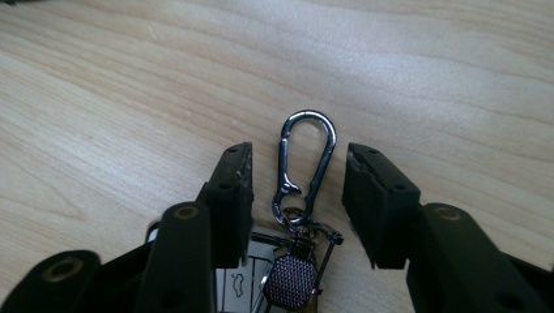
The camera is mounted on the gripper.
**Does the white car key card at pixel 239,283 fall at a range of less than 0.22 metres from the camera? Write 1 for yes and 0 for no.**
1

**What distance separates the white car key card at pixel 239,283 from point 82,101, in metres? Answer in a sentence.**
The Euclidean distance from the white car key card at pixel 239,283 to point 82,101 measures 0.10 metres.

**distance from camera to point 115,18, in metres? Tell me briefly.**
In camera coordinates, point 115,18 has a depth of 0.11 metres.

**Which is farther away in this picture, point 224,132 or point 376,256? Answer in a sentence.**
Out of point 224,132 and point 376,256, the one further from the camera is point 224,132.

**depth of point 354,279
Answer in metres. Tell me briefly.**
The camera sees point 354,279 at a depth of 0.12 metres.

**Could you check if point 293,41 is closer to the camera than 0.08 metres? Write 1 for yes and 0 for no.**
0

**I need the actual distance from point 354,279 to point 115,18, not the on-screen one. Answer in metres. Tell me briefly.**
The estimated distance from point 115,18 to point 354,279 is 0.15 metres.

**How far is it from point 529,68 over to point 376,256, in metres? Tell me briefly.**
The distance separating point 529,68 and point 376,256 is roughly 0.10 metres.

